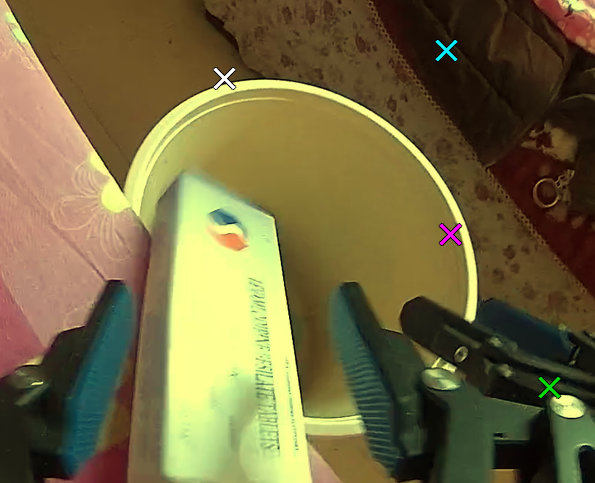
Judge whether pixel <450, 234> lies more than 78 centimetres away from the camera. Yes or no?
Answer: no
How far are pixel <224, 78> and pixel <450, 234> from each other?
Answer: 63.2 centimetres
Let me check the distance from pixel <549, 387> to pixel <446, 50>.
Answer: 45.3 centimetres
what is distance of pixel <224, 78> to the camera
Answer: 83.9 centimetres
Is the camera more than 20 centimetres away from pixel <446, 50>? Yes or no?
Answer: yes
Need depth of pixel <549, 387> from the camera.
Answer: 12.3 centimetres
